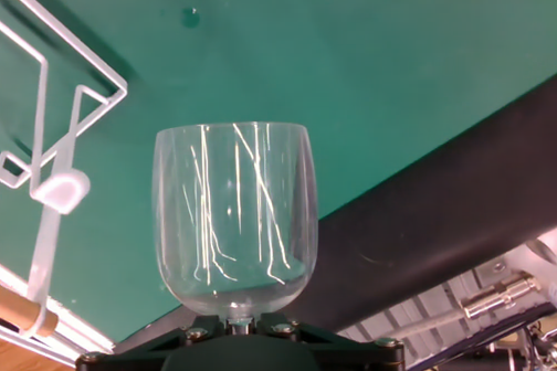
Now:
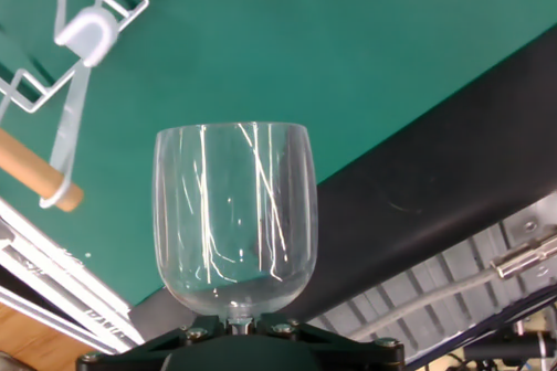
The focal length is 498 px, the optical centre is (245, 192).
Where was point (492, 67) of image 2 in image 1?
[461, 134]
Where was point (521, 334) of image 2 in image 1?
[492, 350]
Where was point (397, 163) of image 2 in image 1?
[369, 220]
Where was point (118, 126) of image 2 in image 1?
[101, 193]
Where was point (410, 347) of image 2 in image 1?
hidden
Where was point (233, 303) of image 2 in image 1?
moved
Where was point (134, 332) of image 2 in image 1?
hidden
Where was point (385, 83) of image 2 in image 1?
[357, 150]
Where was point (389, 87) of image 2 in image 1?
[362, 153]
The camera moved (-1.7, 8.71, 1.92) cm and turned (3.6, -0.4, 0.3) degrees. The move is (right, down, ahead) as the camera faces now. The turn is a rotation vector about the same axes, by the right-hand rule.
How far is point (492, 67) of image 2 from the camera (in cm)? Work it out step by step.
Match in image 1: (461, 134)
Lens distortion: small
With the camera's turn undone = (461, 134) rotated by (-3.6, 0.4, -0.3) degrees = (464, 164)
Shift in y = 164 - 67 = 97 px
Pixels from centre = 164 - 192 = -28 px
Depth = (focal length * move down - pixels from centre * move ahead) / shift = (498 * 8.71 - (-28) * 1.92) / 97 = (4337.58 - (-53.76)) / 97 = 4391.34 / 97 = 45.3 cm
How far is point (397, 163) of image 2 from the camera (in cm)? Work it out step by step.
Match in image 1: (369, 220)
Lens distortion: small
With the camera's turn undone = (369, 220) rotated by (-3.6, 0.4, -0.3) degrees = (374, 251)
Shift in y = 251 - 163 = 88 px
Pixels from centre = 251 - 192 = 59 px
Depth = (focal length * move down - pixels from centre * move ahead) / shift = (498 * 8.71 - 59 * 1.92) / 88 = (4337.58 - 113.28) / 88 = 4224.3 / 88 = 48.0 cm
